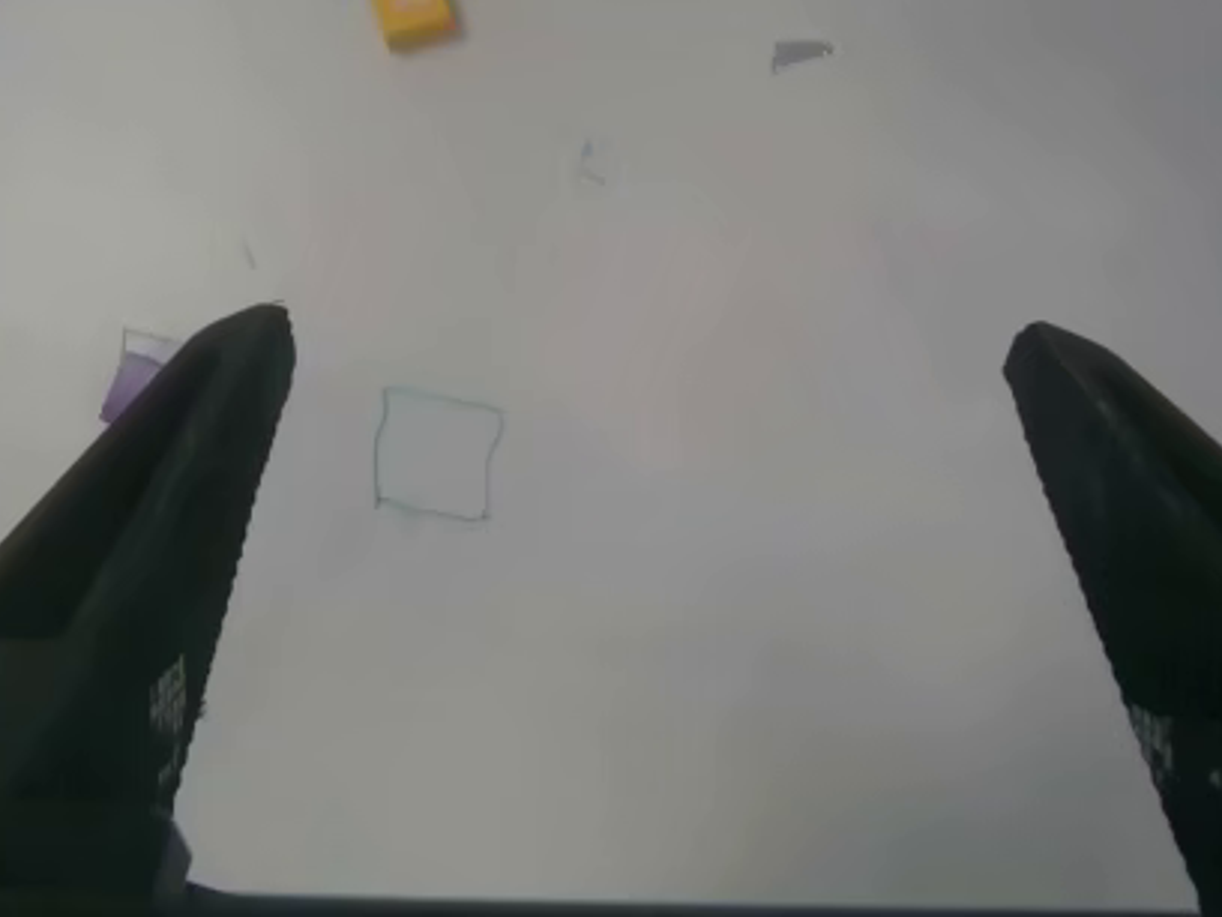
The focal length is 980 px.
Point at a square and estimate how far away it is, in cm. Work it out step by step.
Position in the image: (438, 436)
Endpoints: (424, 510), (446, 395)
Size in the image = sqrt((446 - 424)**2 + (510 - 395)**2) = 117 px
Physical size ~ 4.8 cm
Distance from the camera = focal length * physical size / size in the image = 980 * 4.8 / 117 = 40.2 cm
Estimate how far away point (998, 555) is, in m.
0.41
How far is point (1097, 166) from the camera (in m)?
0.43
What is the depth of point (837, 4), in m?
0.43
